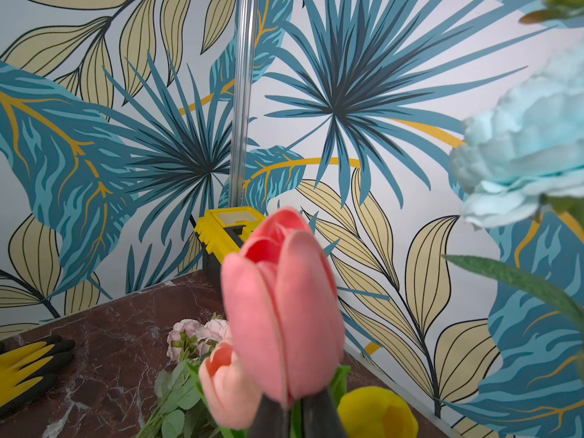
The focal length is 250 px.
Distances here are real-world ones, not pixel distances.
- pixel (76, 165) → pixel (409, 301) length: 71 cm
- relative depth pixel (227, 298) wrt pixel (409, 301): -42 cm
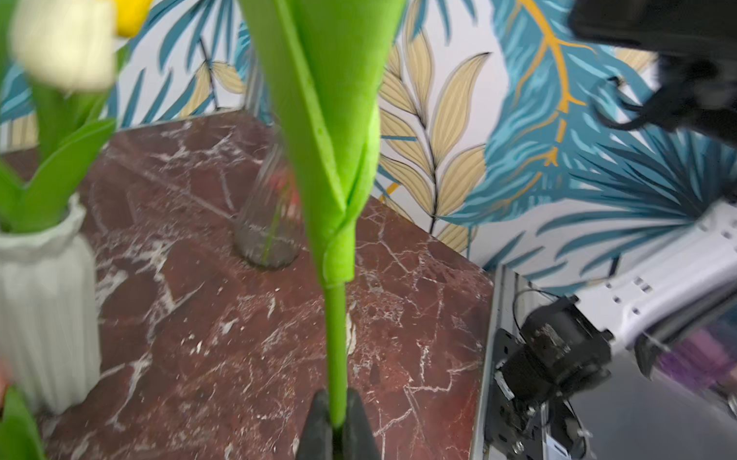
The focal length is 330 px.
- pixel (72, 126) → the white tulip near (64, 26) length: 6 cm
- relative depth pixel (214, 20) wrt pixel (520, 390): 18 cm
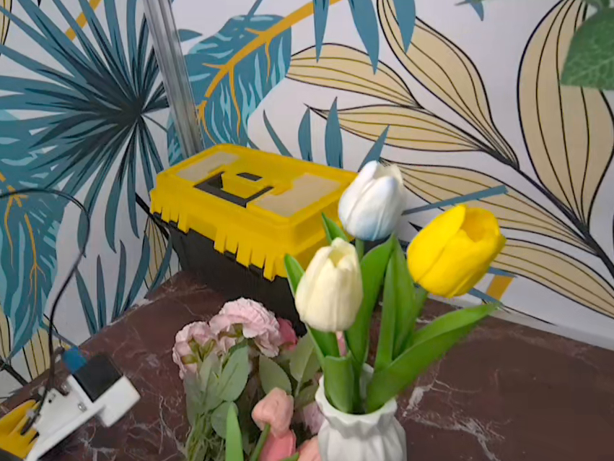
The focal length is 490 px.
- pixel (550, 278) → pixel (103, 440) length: 57 cm
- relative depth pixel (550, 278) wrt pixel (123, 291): -19 cm
